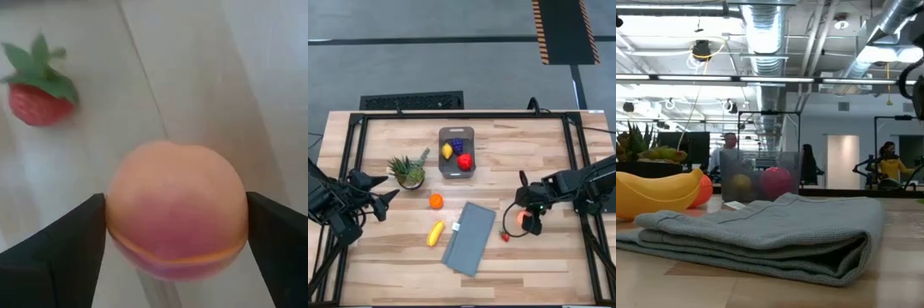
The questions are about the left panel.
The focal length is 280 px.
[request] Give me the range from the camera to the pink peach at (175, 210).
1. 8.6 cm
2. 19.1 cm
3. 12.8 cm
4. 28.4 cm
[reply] 1
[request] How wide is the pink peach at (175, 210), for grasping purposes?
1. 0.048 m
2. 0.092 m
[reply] 1
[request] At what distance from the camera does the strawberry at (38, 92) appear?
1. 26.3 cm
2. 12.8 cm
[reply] 2
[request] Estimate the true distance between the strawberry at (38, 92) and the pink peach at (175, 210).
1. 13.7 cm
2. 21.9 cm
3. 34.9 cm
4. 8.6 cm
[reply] 4
